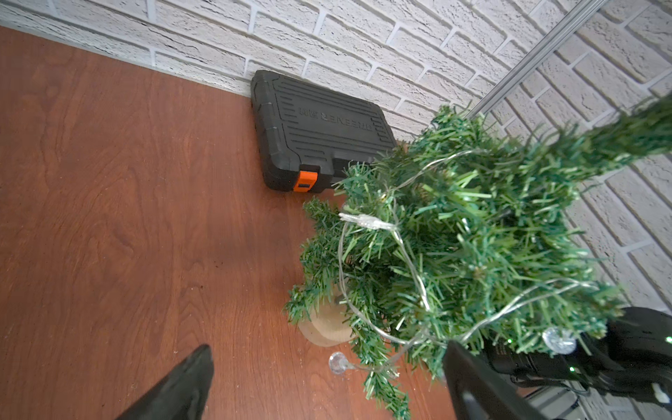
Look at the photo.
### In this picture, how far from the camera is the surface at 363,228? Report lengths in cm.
16.3 cm, roughly.

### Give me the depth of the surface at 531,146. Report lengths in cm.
Roughly 14.3 cm from the viewpoint.

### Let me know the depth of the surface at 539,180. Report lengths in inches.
Roughly 5.5 in from the viewpoint.

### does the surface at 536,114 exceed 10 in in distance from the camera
Yes.

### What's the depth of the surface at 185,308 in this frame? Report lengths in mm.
I'd estimate 314 mm.

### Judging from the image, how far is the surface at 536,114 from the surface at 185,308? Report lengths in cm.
Approximately 92.5 cm.

